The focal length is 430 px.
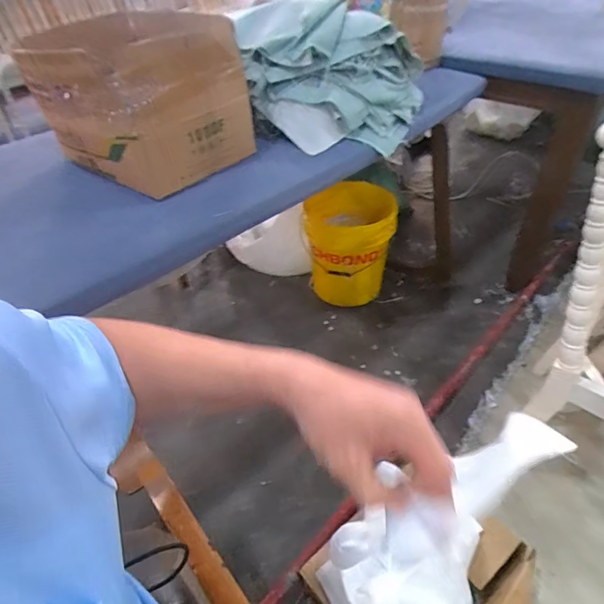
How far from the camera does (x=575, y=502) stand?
1.025 meters

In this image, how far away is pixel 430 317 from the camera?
5.207 feet

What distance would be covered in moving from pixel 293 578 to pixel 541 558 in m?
0.567

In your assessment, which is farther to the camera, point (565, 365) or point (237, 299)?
point (237, 299)

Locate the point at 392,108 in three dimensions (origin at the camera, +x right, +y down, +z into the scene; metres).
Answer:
(0.209, -0.445, 1.002)

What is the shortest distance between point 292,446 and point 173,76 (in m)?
0.940

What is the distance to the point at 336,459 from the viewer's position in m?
0.314

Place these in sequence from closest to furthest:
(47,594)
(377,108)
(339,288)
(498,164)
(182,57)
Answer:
(47,594) → (182,57) → (377,108) → (339,288) → (498,164)

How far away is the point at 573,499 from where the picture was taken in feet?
3.375

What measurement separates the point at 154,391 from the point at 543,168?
168.3 cm

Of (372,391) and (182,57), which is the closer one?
(372,391)

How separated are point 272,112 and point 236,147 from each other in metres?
0.165

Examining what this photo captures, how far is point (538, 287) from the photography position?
5.319 feet

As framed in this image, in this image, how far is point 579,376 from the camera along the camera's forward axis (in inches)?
32.44

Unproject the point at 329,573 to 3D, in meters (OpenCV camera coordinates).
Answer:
(0.054, 0.529, 0.841)

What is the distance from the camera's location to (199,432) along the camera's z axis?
4.111ft

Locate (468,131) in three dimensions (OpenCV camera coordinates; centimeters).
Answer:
(99.0, -101.2, 259.4)

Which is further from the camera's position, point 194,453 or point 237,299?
point 237,299

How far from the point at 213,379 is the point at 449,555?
684mm

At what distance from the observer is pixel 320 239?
1472 mm

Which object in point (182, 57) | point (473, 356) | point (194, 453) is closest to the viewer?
point (182, 57)

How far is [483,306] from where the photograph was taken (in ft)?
5.250

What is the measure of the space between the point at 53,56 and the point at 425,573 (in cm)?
106.4
